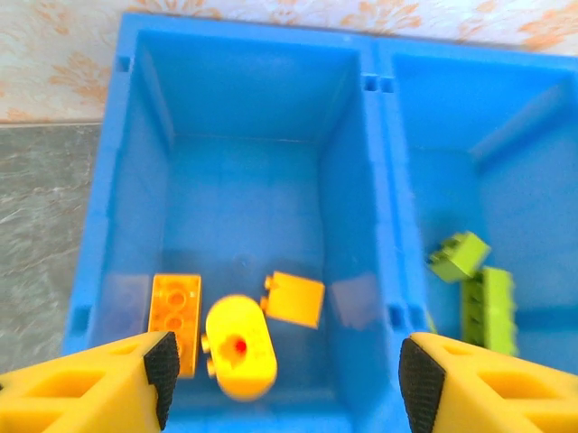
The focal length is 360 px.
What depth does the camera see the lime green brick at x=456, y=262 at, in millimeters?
268
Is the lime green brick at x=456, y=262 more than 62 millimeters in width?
no
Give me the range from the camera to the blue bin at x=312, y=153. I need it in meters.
0.313
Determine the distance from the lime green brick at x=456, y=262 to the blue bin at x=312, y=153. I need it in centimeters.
14.6
